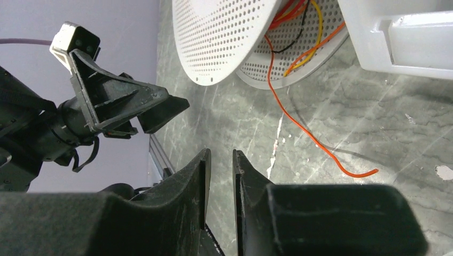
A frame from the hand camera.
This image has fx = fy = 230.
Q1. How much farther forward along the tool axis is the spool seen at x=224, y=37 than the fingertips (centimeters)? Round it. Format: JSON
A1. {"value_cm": 7}

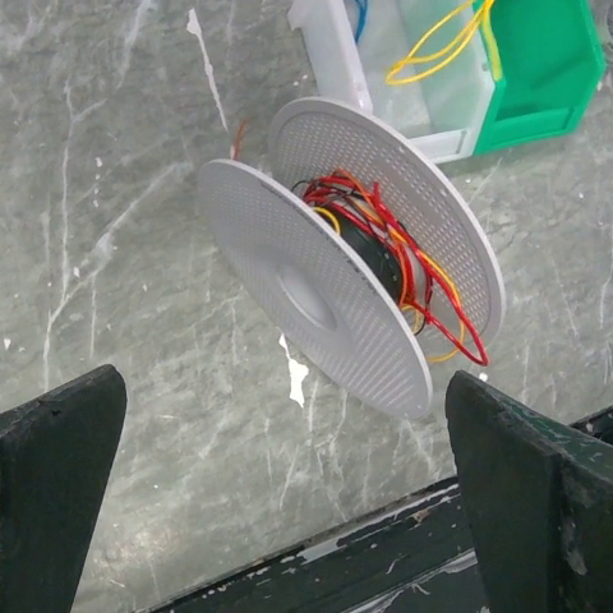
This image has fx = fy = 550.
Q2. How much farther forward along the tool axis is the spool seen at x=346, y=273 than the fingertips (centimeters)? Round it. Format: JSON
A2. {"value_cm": 10}

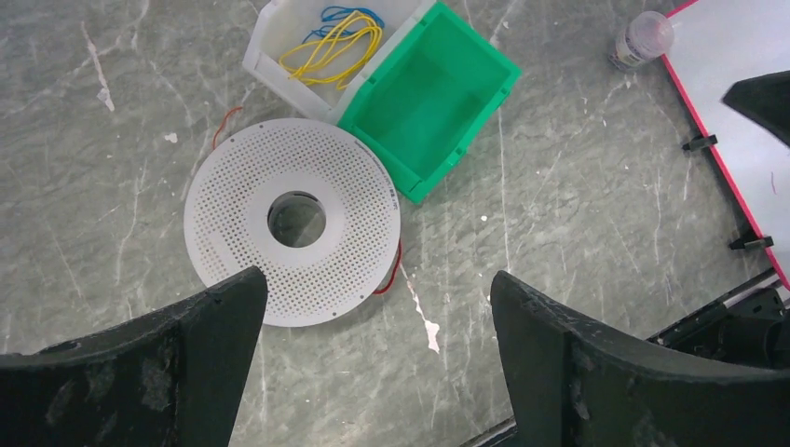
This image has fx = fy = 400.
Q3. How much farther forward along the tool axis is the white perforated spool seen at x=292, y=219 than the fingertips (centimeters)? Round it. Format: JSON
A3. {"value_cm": 20}

